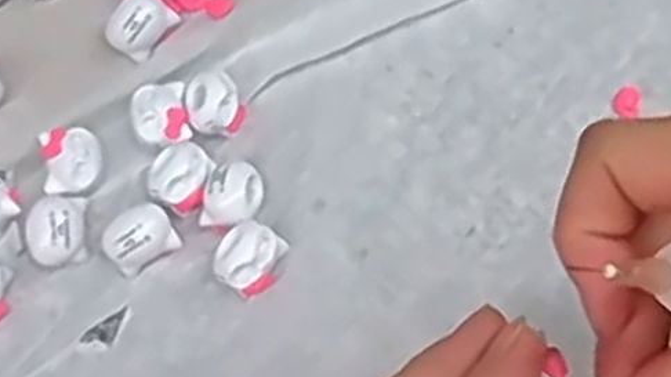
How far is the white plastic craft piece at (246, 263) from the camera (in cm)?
39.0
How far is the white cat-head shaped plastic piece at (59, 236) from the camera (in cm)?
39.5
